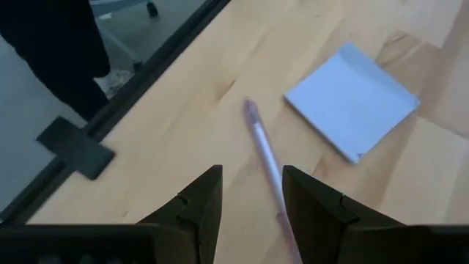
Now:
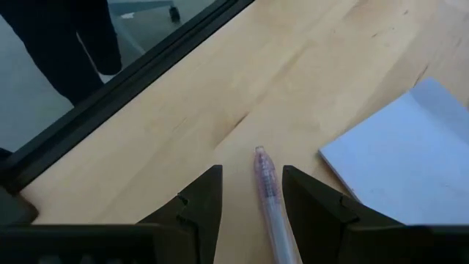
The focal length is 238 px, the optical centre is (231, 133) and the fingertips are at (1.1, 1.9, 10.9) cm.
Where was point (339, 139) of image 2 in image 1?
[298, 86]
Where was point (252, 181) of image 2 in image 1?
[244, 122]
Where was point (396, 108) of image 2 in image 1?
[330, 64]
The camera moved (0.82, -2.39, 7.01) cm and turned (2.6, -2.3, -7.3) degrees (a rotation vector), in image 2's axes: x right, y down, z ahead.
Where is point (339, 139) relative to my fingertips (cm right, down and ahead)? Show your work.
In image 1: (298, 86)
Lens distortion: small
With the camera's turn undone = (298, 86) rotated by (-2.6, 2.3, 7.3) degrees = (313, 106)
Parallax in y = 106 - 139 = -33 px
Pixels from centre = 106 - 133 = -27 px
Depth = (focal length * move down - pixels from centre * move ahead) / parallax = (238 * (-2.39) - (-27) * 7.01) / (-33) = (-568.82 - (-189.27)) / (-33) = -379.55 / (-33) = 11.5 cm
Right of the camera = (x - centre x) * depth / focal length = (339 - 231) * 11.5 / 238 = 5.2 cm
Down from the camera = (y - centre y) * depth / focal length = (139 - 133) * 11.5 / 238 = 0.3 cm
From the fingertips = (right, down, depth) - fingertips = (5.2, 0.3, 11.5) - (1.1, 1.9, 10.9) = (4.1, -1.6, 0.6) cm
Between the fingers? maybe
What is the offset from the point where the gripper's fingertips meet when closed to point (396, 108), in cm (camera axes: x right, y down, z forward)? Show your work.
In image 1: (330, 64)
Lens distortion: small
With the camera's turn undone = (330, 64) rotated by (-2.6, 2.3, 7.3) degrees = (348, 88)
Parallax in x = 348 - 396 = -48 px
Pixels from centre = 348 - 231 = 117 px
Depth = (focal length * move right - pixels from centre * move ahead) / parallax = (238 * 0.82 - 117 * 7.01) / (-48) = (195.16 - 820.17) / (-48) = -625.01 / (-48) = 13.0 cm
Right of the camera = (x - centre x) * depth / focal length = (396 - 231) * 13.0 / 238 = 9.0 cm
Down from the camera = (y - centre y) * depth / focal length = (108 - 133) * 13.0 / 238 = -1.4 cm
From the fingertips = (right, down, depth) - fingertips = (9.0, -1.4, 13.0) - (1.1, 1.9, 10.9) = (7.9, -3.3, 2.1) cm
Between the fingers? no
